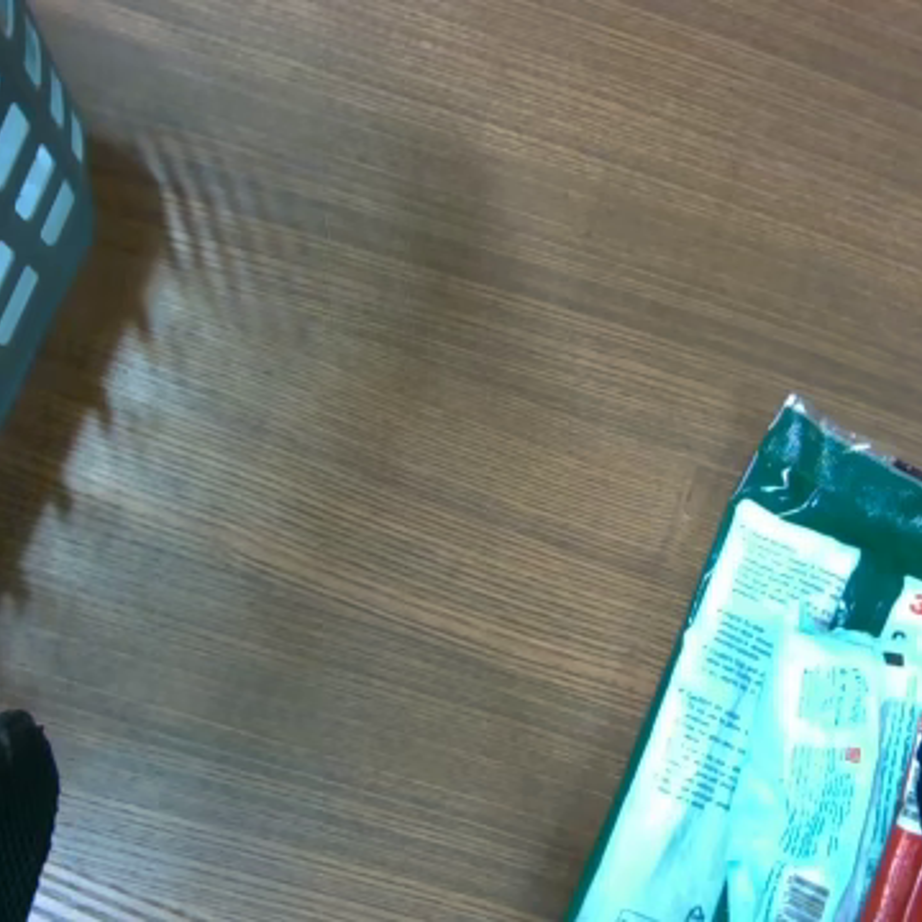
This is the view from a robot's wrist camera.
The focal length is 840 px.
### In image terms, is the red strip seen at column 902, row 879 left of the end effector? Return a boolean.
false

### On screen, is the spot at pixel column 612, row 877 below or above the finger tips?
below

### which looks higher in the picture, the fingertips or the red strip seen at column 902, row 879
the fingertips

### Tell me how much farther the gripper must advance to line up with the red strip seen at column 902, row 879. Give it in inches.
4.7

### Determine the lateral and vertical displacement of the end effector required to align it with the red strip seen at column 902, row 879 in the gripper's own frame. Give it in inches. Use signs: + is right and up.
5.5, -7.0

